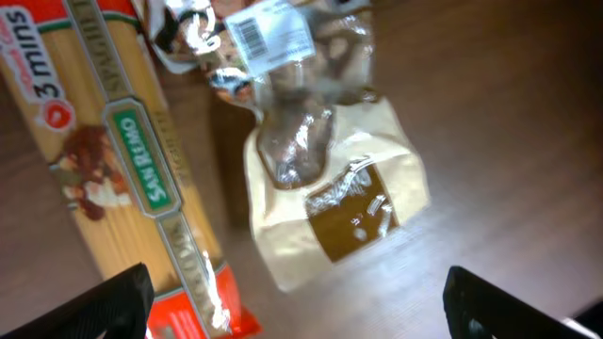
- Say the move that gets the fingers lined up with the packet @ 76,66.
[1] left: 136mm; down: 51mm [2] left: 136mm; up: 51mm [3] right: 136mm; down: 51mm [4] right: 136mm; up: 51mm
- [2] left: 136mm; up: 51mm
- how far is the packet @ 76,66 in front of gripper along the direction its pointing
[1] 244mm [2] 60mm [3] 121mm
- [3] 121mm
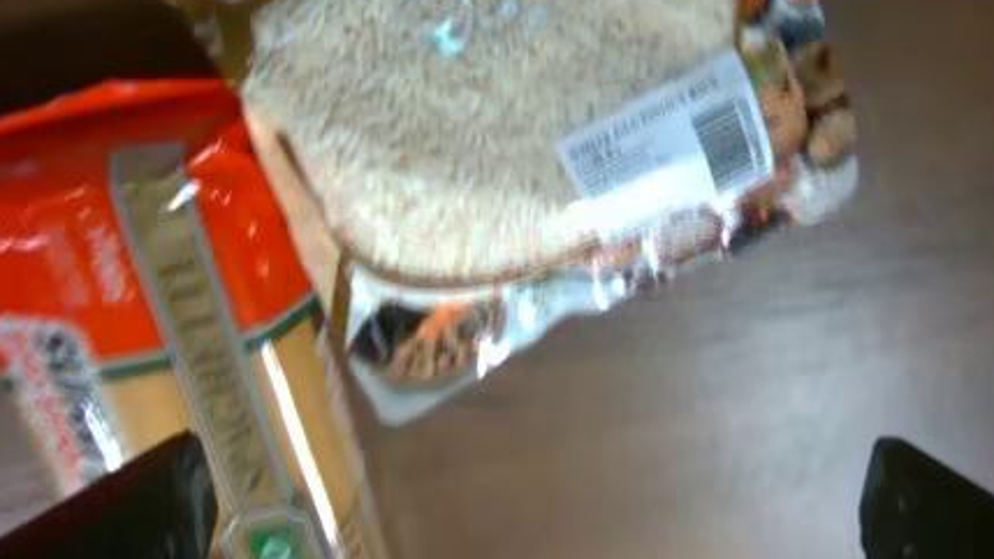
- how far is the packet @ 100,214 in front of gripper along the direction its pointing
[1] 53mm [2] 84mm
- [2] 84mm
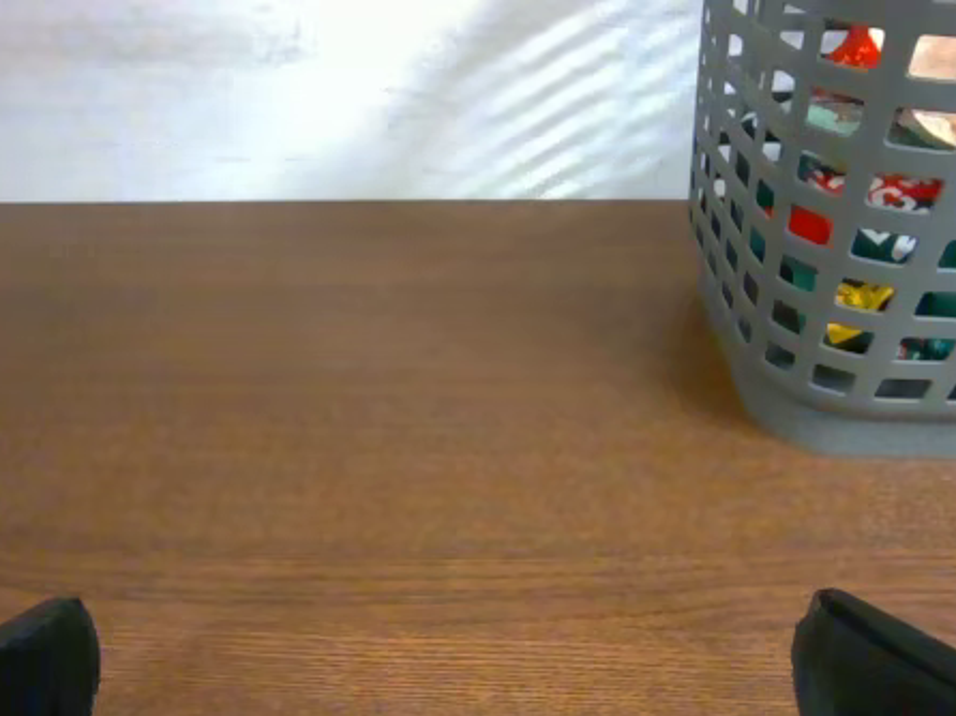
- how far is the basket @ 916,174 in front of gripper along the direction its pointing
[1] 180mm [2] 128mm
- [1] 180mm
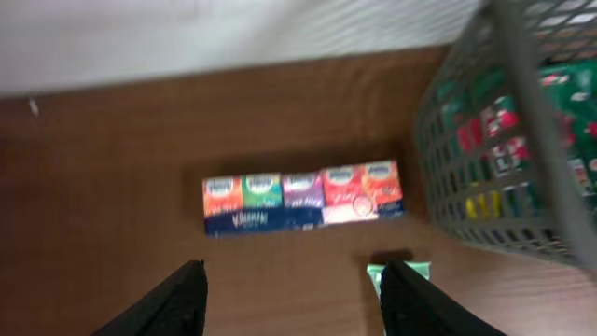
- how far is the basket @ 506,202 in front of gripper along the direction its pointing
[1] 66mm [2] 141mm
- [2] 141mm
